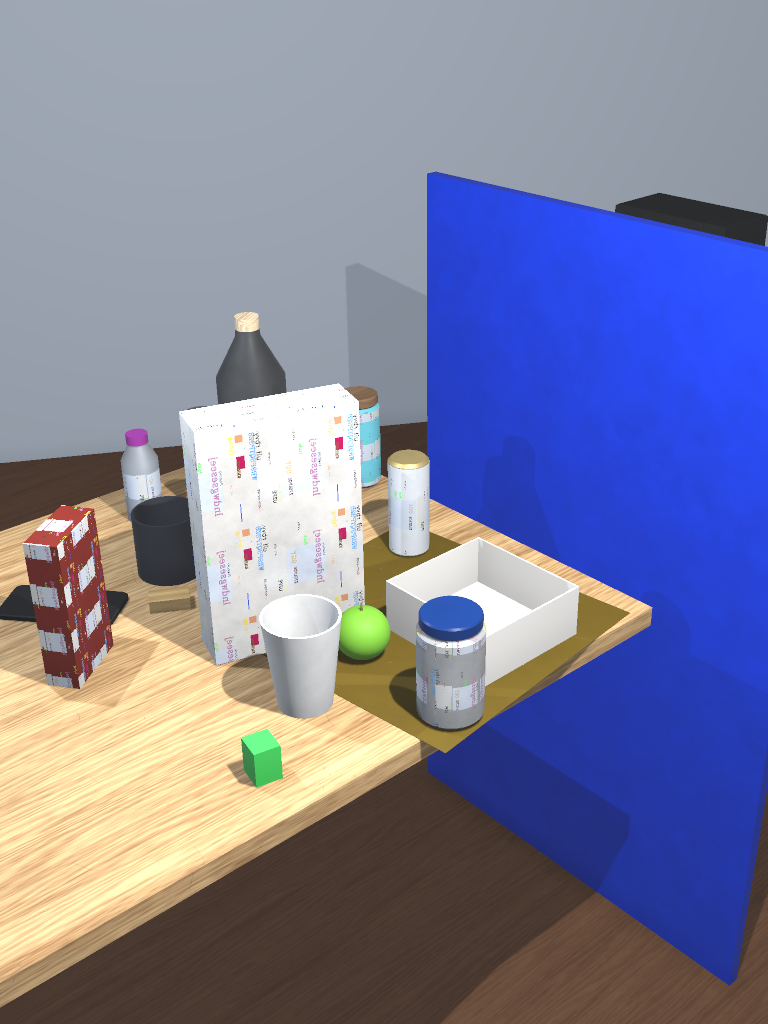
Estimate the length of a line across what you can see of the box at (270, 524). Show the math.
True size ≈ 19.1 cm
Opposite edges: (191, 533), (361, 515)
Apparent size = sqrt((361 - 191)^2 + (533 - 515)^2) = 171 px
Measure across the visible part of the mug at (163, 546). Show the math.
True size ≈ 11.8 cm
Opposite edges: (158, 497), (167, 585)
Apparent size = sqrt((167 - 158)^2 + (585 - 497)^2) = 88 px
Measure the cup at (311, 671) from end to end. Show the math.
True size ≈ 13.0 cm
Opposite edges: (295, 595), (321, 714)
Apparent size = sqrt((321 - 295)^2 + (714 - 595)^2) = 122 px
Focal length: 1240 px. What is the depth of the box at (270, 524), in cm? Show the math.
Distance from the camera = focal length * true size / apparent size = 1240 * 19.1 / 171 = 138.5 cm
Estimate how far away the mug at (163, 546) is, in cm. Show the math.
Distance from the camera = focal length * true size / apparent size = 1240 * 11.8 / 88 = 166.3 cm
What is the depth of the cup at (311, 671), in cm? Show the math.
Distance from the camera = focal length * true size / apparent size = 1240 * 13.0 / 122 = 132.1 cm
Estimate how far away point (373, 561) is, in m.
1.606
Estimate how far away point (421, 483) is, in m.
1.565
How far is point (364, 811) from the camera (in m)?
2.476
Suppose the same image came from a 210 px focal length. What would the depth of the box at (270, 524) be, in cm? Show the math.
Distance from the camera = focal length * true size / apparent size = 210 * 19.1 / 171 = 23.5 cm
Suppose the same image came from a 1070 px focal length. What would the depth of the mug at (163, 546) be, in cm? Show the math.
Distance from the camera = focal length * true size / apparent size = 1070 * 11.8 / 88 = 143.5 cm
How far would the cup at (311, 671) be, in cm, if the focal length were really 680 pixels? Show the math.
Distance from the camera = focal length * true size / apparent size = 680 * 13.0 / 122 = 72.5 cm
